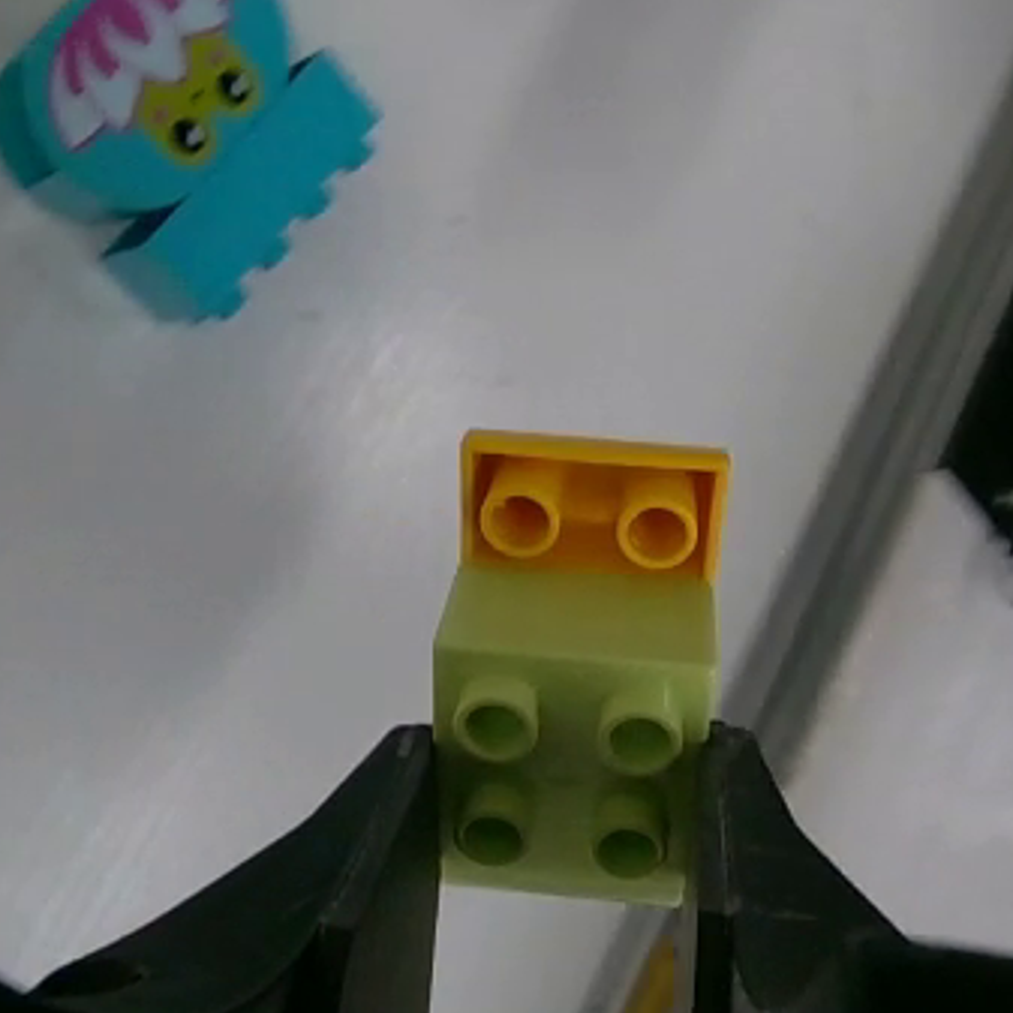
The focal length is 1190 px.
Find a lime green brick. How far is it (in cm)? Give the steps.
Pixel: (572, 674)
Endpoints: (437, 730), (701, 742)
Size in pixels = √((701 - 437)² + (742 - 730)²) = 264 px
Real size ≈ 3.0 cm
Depth = focal length · real size / size in pixels = 1190 · 3.0 / 264 = 13.5 cm
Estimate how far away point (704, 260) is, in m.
0.379
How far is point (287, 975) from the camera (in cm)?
7.4
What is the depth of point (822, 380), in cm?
42.5
